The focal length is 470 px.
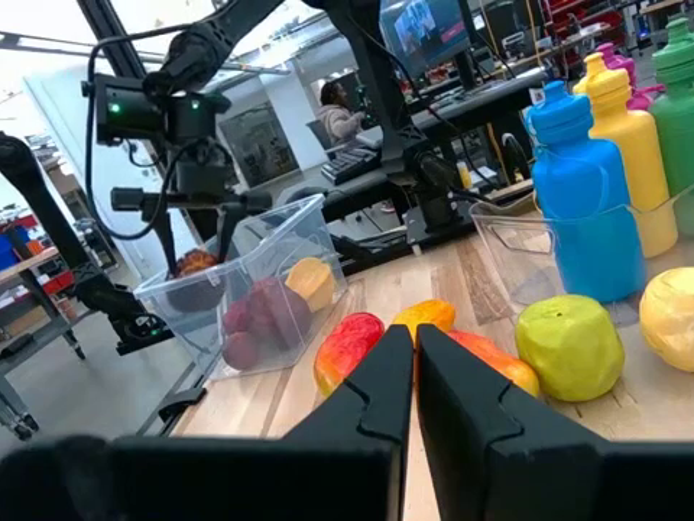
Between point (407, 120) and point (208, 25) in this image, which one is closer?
point (208, 25)

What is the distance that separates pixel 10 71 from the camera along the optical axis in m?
3.883

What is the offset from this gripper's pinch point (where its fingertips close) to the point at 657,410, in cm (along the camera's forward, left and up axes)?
(17.9, -18.3, -7.7)

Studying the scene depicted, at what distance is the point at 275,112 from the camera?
17.155ft

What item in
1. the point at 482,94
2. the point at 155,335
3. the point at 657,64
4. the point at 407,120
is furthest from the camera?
the point at 482,94

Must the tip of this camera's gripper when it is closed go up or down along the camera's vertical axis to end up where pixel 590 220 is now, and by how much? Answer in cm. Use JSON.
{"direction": "up", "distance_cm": 5.2}

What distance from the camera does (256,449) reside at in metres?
0.035

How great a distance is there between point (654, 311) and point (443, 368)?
28.5 centimetres

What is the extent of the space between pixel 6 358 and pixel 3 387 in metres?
0.454

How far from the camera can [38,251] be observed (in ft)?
12.414

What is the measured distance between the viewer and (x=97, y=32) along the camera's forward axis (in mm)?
675

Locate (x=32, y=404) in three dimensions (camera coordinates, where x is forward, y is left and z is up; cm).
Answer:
(340.1, 224.5, -103.0)

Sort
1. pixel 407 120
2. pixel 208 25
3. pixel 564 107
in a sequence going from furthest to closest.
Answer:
pixel 407 120 → pixel 208 25 → pixel 564 107

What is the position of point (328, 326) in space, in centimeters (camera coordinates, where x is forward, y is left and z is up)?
(63.3, 2.4, -8.9)

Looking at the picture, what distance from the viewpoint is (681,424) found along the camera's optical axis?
10.64 inches

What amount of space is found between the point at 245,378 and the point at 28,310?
376.7 cm

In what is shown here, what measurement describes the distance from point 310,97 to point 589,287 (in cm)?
521.0

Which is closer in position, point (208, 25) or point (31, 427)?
point (208, 25)

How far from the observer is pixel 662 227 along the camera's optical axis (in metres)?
0.425

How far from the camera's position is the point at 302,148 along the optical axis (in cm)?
533.2

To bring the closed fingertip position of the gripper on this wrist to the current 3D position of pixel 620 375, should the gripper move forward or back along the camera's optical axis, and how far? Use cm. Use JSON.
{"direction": "forward", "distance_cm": 21.8}

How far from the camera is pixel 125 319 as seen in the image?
890mm

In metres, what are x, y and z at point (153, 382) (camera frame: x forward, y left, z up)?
(2.856, 1.162, -0.739)

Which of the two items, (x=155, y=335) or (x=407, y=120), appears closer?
(x=407, y=120)

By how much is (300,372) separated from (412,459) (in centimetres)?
23.0

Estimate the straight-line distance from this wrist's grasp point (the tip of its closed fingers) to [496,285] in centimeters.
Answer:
45.8

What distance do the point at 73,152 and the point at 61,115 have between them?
29.1cm
